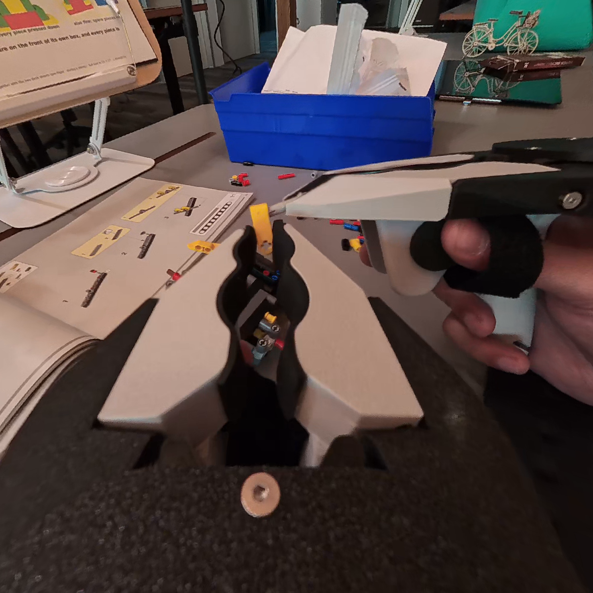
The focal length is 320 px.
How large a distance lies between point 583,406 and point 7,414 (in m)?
0.33

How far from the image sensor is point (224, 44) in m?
4.41

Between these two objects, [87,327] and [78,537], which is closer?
[78,537]

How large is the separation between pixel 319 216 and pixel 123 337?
91mm

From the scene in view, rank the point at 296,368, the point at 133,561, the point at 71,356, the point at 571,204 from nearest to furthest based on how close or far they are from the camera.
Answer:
1. the point at 133,561
2. the point at 296,368
3. the point at 571,204
4. the point at 71,356

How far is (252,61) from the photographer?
4.59 metres

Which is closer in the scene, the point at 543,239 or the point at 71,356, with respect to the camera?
the point at 543,239

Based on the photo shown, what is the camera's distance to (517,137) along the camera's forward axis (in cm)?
51.8

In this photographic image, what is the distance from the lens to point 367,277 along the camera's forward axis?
11.92 inches

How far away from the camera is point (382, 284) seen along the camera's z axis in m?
0.30

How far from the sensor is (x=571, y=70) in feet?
2.62

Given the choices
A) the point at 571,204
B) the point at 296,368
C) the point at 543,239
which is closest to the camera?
the point at 296,368

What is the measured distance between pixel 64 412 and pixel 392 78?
1.529ft

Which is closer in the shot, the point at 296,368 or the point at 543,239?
the point at 296,368

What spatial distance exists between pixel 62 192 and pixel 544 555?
556mm

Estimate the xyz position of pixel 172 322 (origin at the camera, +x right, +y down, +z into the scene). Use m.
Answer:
(-0.034, 0.007, 0.085)

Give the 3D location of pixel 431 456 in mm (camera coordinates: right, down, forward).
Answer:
(24, 28, 64)

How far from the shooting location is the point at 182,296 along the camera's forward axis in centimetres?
9.4

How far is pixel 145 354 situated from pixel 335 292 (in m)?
0.06

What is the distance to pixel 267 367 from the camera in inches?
9.36

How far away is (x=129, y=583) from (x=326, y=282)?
0.08 metres

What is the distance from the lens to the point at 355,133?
0.40m

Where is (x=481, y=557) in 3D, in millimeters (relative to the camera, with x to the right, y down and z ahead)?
(25, 35, 50)
